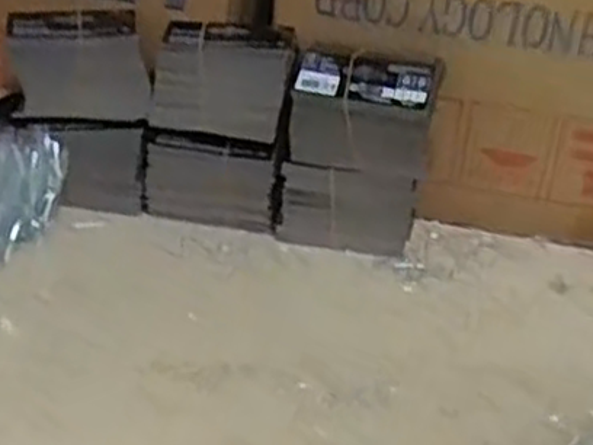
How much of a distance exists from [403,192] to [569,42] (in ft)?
0.54

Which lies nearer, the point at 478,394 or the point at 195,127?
the point at 478,394

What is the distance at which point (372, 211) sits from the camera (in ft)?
2.52

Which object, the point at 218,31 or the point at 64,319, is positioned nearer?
the point at 64,319

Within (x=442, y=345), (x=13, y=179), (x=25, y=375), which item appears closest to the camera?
(x=25, y=375)

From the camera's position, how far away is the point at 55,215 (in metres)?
0.79

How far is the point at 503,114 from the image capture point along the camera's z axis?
2.669 feet

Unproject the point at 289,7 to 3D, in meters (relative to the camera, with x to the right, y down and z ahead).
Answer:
(-0.005, -0.169, 0.805)

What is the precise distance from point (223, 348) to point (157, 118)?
0.21 meters

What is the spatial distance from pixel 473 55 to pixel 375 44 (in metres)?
0.07

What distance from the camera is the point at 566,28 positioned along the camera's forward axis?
0.75 meters

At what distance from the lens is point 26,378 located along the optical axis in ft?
1.95

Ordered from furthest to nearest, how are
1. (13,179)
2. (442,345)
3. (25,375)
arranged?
(13,179), (442,345), (25,375)

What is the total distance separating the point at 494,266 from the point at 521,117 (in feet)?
0.41

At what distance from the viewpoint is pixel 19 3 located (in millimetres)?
856

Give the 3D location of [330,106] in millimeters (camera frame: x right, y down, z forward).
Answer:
(24, -83, 734)

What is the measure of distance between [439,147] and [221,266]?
0.694 ft

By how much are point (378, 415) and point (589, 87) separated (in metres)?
0.33

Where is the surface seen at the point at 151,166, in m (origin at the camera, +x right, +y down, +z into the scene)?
(-0.113, -0.044, 0.788)

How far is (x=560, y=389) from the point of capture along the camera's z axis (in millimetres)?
635

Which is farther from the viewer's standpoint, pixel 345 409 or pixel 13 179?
pixel 13 179

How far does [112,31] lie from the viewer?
0.78 m

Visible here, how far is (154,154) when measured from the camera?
784 millimetres
